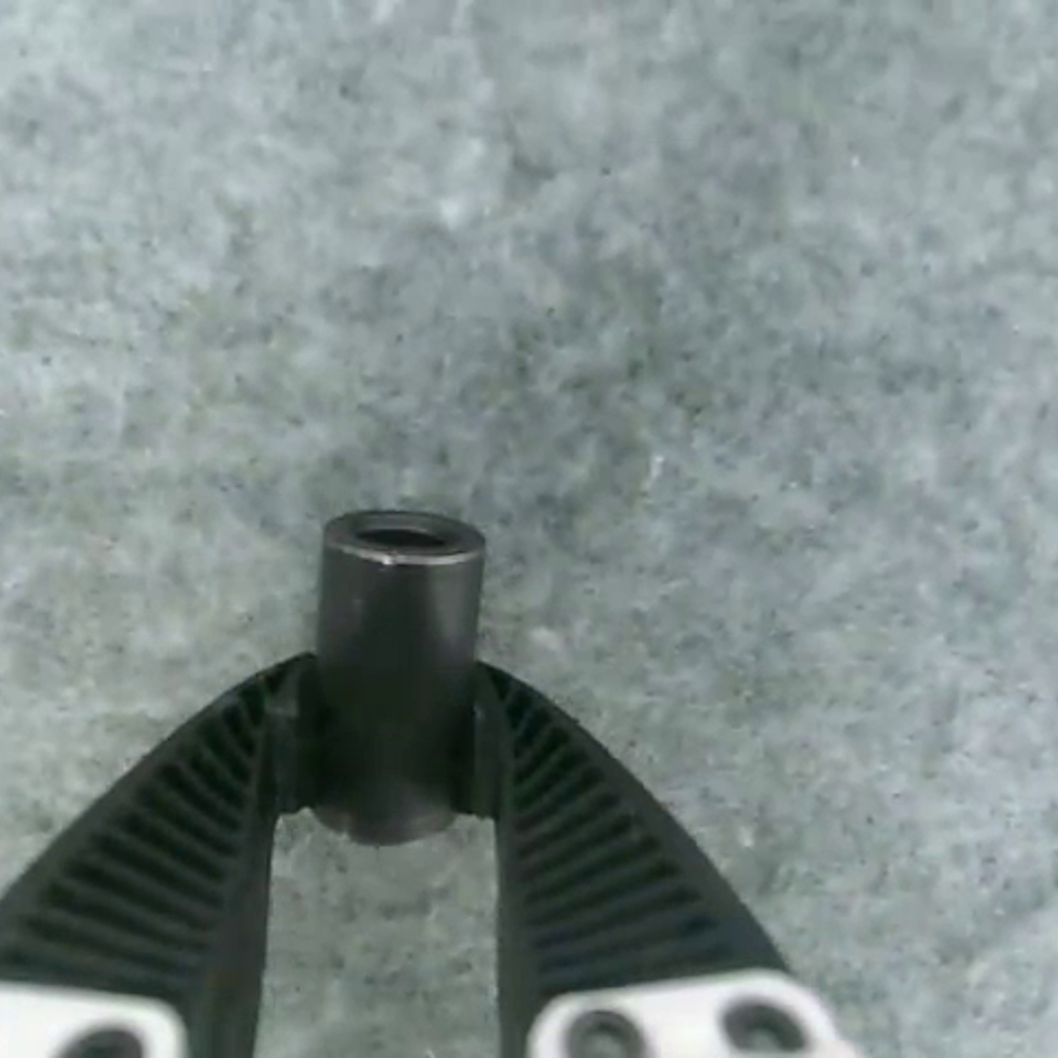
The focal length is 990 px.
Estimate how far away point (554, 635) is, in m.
0.13
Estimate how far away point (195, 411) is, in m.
0.13
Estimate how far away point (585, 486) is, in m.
0.13
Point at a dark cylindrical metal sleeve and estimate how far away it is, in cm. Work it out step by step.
Position in the image: (400, 571)
Edges: (379, 842), (407, 512)
Apparent size = √((407 - 379)² + (842 - 512)²) = 331 px
Physical size ≈ 3.9 cm
Distance = focal length · physical size / apparent size = 990 · 3.9 / 331 = 11.7 cm
